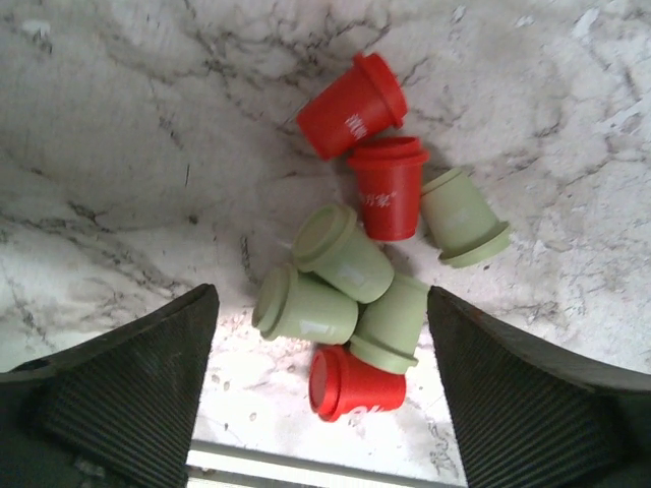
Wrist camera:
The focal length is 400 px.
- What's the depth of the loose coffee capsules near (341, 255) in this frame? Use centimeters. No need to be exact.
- 17 cm
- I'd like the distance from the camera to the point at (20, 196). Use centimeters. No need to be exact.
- 18 cm
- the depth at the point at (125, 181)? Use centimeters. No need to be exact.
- 18 cm
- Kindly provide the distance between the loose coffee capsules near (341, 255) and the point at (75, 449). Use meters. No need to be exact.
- 0.12 m
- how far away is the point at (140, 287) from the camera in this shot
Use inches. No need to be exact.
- 8 in
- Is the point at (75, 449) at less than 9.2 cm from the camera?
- yep
